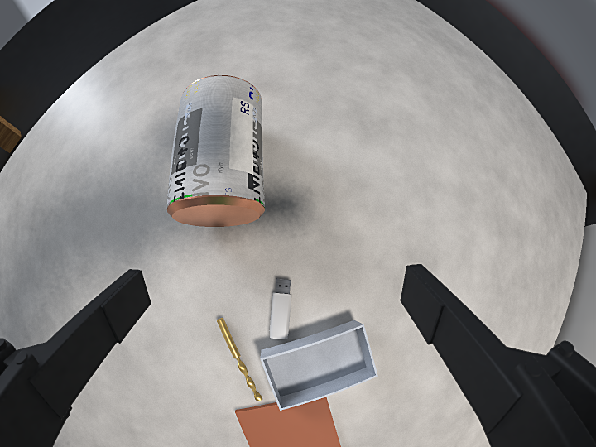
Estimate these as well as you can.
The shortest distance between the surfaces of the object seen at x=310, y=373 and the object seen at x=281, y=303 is 0.004 metres.
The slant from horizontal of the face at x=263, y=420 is 0 deg.
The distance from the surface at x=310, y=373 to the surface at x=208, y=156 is 0.193 metres.
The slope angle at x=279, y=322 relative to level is 0 deg.
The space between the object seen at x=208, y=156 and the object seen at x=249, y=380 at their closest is 0.078 metres.
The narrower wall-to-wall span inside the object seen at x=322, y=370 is 0.047 metres.
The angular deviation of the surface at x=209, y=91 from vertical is 86 deg.
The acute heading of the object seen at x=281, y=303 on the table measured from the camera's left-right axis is 85 deg.
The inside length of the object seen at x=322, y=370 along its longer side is 0.082 metres.
